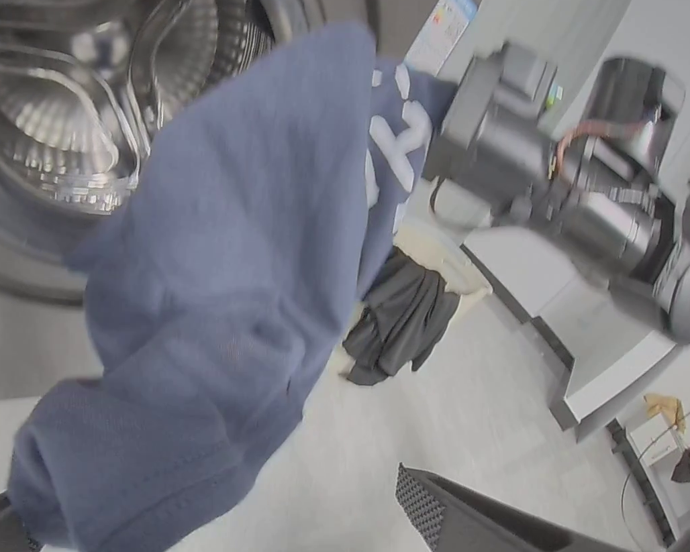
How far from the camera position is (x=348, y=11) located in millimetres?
276

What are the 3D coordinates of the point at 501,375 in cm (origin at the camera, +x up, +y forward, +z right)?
(-42.0, 153.3, 71.0)

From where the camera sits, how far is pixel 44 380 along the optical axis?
13.48 inches

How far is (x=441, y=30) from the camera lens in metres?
0.344

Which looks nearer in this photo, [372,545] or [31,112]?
[31,112]

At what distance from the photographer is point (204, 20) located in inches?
17.66

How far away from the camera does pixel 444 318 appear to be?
2.589 feet

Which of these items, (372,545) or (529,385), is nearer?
(372,545)

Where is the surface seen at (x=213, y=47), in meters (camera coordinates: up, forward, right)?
(0.390, 0.496, -0.192)

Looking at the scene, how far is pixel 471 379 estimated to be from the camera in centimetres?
130.9

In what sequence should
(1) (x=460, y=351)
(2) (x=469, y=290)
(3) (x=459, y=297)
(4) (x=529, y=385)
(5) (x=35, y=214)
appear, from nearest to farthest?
(5) (x=35, y=214)
(3) (x=459, y=297)
(2) (x=469, y=290)
(1) (x=460, y=351)
(4) (x=529, y=385)

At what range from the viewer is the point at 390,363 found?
2.250ft

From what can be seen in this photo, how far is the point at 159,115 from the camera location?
487 millimetres

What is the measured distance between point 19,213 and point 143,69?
1.072 ft

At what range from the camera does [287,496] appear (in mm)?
543

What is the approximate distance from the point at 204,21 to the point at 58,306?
48.3 centimetres

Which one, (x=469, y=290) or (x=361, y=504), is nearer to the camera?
(x=361, y=504)

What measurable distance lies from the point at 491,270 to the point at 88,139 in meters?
2.500

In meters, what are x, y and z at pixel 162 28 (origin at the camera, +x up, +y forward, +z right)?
(0.365, 0.391, -0.231)

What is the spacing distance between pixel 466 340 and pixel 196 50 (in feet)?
4.817

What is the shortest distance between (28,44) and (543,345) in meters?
2.889

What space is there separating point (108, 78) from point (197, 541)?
709mm

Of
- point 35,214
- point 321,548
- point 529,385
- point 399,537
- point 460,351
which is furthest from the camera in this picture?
point 529,385
